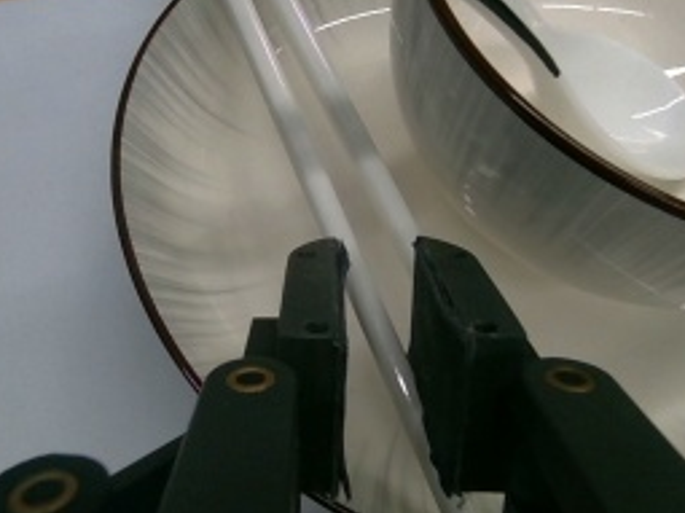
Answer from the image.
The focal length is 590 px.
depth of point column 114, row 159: 11.8 centimetres
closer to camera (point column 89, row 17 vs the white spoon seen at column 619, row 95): The white spoon seen at column 619, row 95
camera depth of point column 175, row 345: 10.3 centimetres
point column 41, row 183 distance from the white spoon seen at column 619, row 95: 14.9 centimetres
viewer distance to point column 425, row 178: 15.5 centimetres
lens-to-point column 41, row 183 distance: 14.9 centimetres
